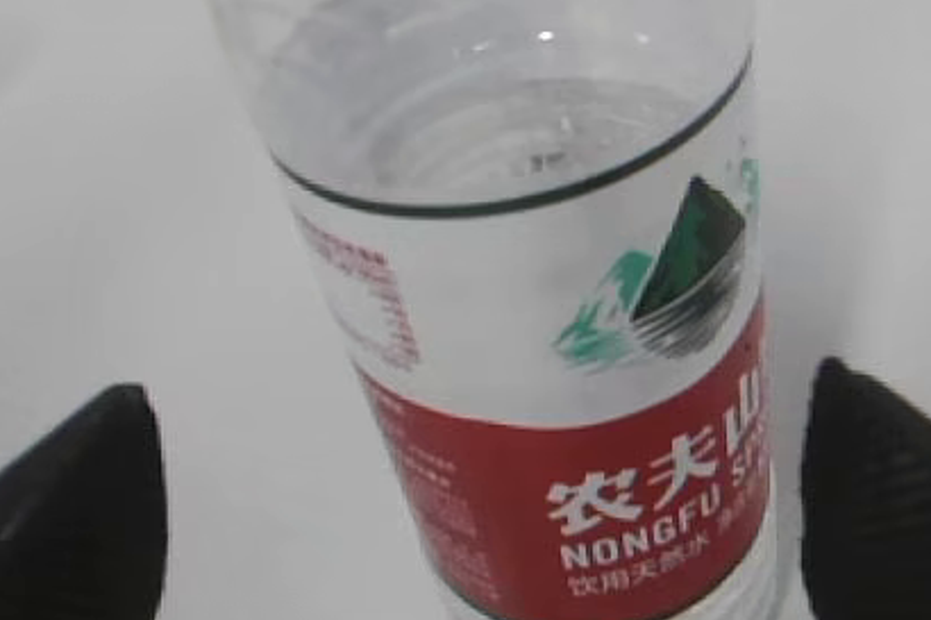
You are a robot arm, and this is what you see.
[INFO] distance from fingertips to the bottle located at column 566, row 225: 2.6 cm
